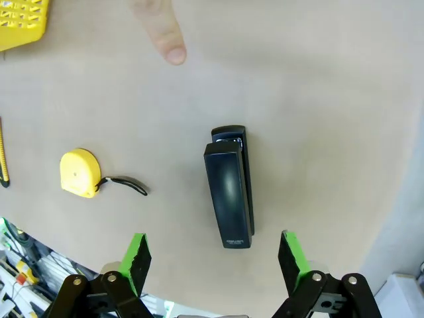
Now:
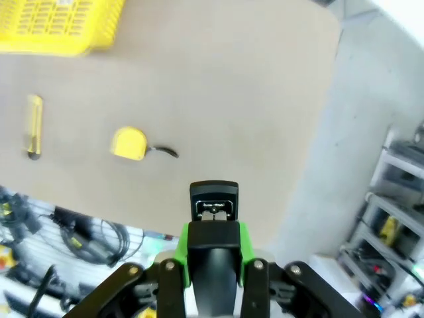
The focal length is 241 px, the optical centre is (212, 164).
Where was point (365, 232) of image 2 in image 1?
out of view
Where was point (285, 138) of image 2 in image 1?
[357, 154]
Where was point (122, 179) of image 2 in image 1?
[85, 220]
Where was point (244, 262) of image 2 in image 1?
on the gripper
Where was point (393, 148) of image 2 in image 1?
out of view
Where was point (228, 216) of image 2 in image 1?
on the gripper
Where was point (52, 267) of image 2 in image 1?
hidden
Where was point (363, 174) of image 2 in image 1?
out of view
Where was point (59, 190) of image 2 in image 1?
[33, 223]
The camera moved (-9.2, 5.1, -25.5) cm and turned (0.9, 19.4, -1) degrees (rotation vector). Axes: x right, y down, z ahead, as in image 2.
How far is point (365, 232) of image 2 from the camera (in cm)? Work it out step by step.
Same point in image 1: out of view, so can't triangulate
Estimated depth ≈ 153.2 cm
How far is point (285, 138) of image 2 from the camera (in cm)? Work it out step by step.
Same point in image 1: (357, 154)
Lens distortion: too large to triangulate
Estimated depth ≈ 50.0 cm
